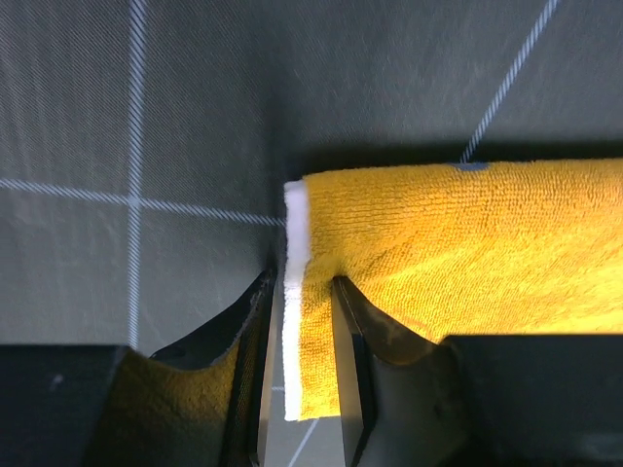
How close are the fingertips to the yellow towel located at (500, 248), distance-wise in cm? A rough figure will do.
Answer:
7 cm
